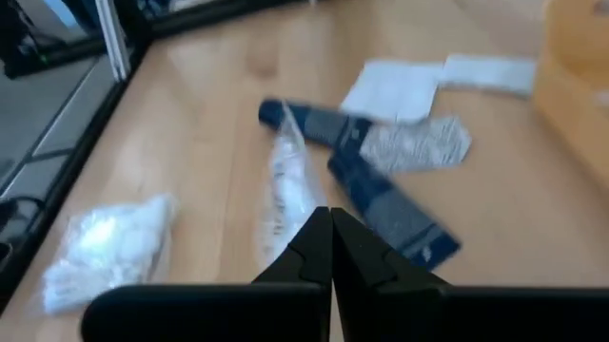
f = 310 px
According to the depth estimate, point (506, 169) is 223 mm from the camera.
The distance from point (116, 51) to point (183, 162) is 298 mm.
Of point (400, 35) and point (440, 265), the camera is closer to point (440, 265).
